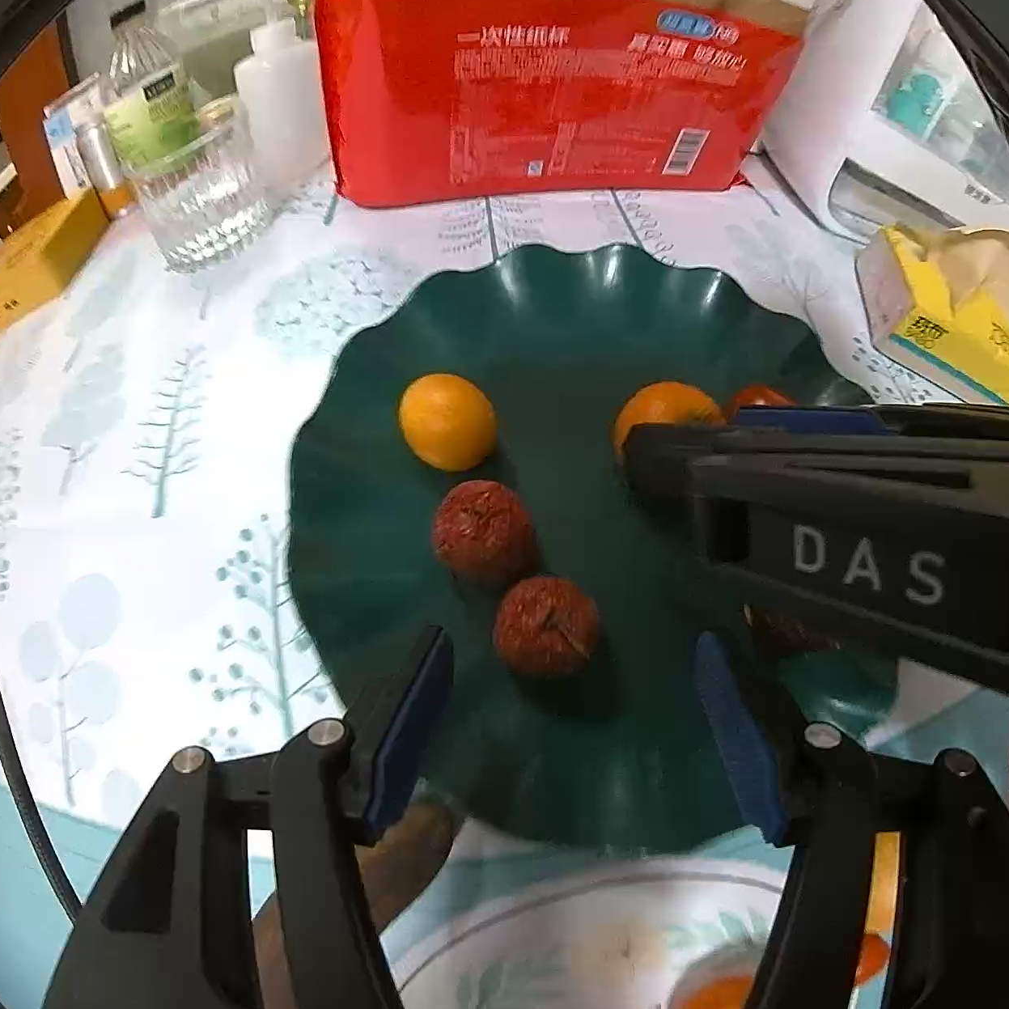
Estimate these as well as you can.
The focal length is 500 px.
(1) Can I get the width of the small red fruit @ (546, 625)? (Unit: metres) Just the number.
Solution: 0.029
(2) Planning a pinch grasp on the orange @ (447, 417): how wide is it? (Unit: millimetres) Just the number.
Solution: 33
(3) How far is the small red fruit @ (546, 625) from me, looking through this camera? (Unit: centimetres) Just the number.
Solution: 13.5
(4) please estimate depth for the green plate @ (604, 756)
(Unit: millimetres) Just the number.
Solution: 141
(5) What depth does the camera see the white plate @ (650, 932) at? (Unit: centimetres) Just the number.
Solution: 12.4
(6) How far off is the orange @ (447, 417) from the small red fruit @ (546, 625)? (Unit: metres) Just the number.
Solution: 0.074
